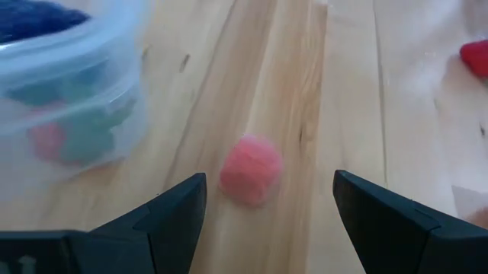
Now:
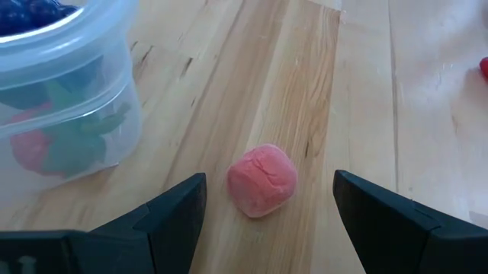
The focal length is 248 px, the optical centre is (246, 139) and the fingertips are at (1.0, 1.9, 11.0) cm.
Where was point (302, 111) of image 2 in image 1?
[295, 101]
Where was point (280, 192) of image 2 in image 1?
[276, 177]
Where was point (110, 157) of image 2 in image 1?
[119, 150]
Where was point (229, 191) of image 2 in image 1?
[228, 178]
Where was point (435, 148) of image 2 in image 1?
[420, 134]
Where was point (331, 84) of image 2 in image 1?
[321, 74]
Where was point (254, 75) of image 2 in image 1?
[248, 70]
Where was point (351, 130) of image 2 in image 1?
[342, 118]
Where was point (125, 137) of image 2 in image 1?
[132, 130]
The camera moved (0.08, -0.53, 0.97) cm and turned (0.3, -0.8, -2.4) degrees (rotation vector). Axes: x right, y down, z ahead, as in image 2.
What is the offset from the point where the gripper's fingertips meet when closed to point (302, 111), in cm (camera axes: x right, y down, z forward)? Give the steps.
Same point in image 1: (295, 101)
Lens distortion: small
Without the rotation = (295, 101) rotated by (-0.3, 0.8, 2.4) degrees = (300, 104)
Shift in y = 104 - 111 = -7 px, too small to triangulate
Depth ≈ 15.2 cm
Right of the camera = (x - centre x) × depth / focal length = (302 - 246) × 15.2 / 248 = 3.4 cm
Down from the camera = (y - centre y) × depth / focal length = (111 - 139) × 15.2 / 248 = -1.7 cm
From the fingertips = (right, down, depth) - fingertips = (3.4, -1.7, 15.2) - (1.0, 1.9, 11.0) = (2.4, -3.6, 4.2) cm
Between the fingers? no
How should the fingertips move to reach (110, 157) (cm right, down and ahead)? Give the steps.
Same point in image 1: (119, 150)
Lens distortion: small
Without the rotation = (119, 150) rotated by (-0.3, 0.8, 2.4) degrees = (123, 146)
Shift in x = 123 - 110 = 13 px
Pixels from centre = 123 - 246 = -123 px
Depth = (focal length × move right - pixels from centre × move ahead) / shift = (248 × 0.08 - (-123) × 0.97) / 13 = (19.84 - (-119.31)) / 13 = 139.15 / 13 = 10.7 cm
Right of the camera = (x - centre x) × depth / focal length = (110 - 246) × 10.7 / 248 = -5.9 cm
Down from the camera = (y - centre y) × depth / focal length = (157 - 139) × 10.7 / 248 = 0.8 cm
From the fingertips = (right, down, depth) - fingertips = (-5.9, 0.8, 10.7) - (1.0, 1.9, 11.0) = (-6.9, -1.1, -0.3) cm
Between the fingers? no
